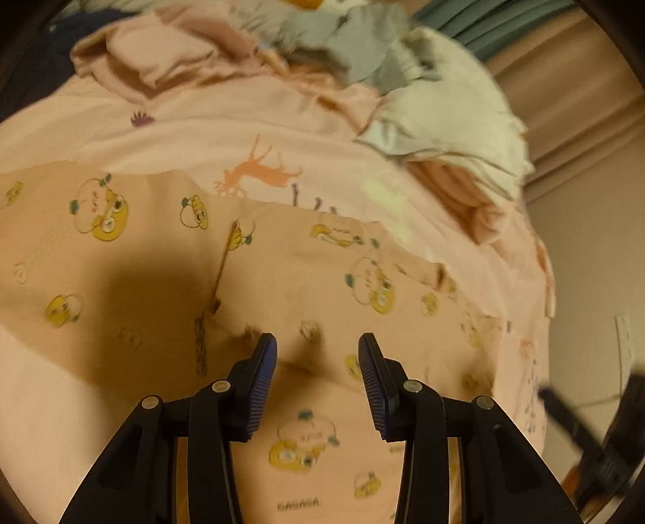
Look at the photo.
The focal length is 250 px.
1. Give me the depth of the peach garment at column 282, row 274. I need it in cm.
17.1
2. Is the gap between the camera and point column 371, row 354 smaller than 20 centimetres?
yep
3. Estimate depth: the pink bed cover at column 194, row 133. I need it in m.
0.156
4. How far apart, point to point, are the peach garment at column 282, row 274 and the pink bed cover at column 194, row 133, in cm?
13.7
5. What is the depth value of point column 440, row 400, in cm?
6.8
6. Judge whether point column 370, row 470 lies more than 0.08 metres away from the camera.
yep
